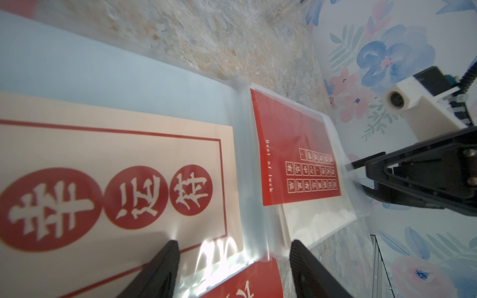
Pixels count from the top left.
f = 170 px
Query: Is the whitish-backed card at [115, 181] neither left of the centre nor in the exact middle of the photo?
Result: no
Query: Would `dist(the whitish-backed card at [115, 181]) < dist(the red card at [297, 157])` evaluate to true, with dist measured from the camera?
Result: yes
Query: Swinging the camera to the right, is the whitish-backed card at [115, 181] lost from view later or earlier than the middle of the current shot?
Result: earlier
